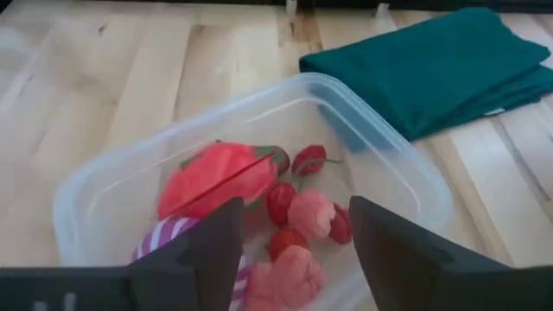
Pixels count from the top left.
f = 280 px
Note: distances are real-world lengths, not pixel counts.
**Question:** How far is the spot at pixel (418, 232) to the spot at pixel (521, 91)?
**Answer:** The actual distance between the spot at pixel (418, 232) and the spot at pixel (521, 91) is close to 11.0 inches.

**Question:** What's the camera's distance to the spot at pixel (321, 149)?
**Answer:** The scene depth at the spot at pixel (321, 149) is 8.0 inches.

**Question:** how far away is the spot at pixel (330, 225) from the camera in this shot
**Answer:** The distance from the camera to the spot at pixel (330, 225) comes out to 6.1 inches.

**Question:** How far does the camera sit from the spot at pixel (236, 105)?
**Answer:** The spot at pixel (236, 105) lies at roughly 6.7 inches from the camera.

